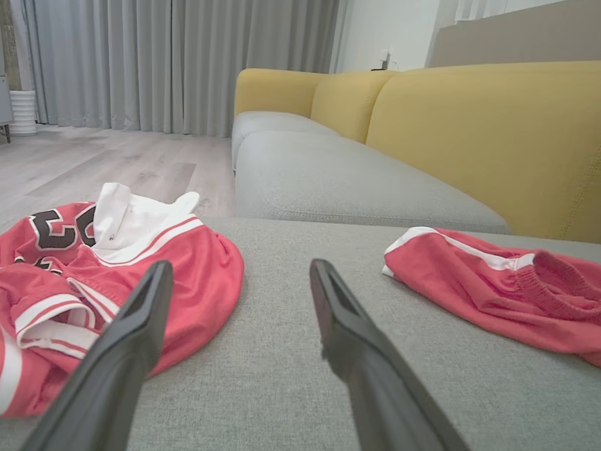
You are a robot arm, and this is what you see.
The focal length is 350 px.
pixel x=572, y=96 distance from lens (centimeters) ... 78.7
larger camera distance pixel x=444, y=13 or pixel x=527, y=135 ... pixel x=444, y=13
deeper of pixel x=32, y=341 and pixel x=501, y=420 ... pixel x=501, y=420
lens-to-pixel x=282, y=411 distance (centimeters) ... 20.9
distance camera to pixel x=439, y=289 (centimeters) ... 33.3
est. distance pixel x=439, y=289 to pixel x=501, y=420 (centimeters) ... 11.9
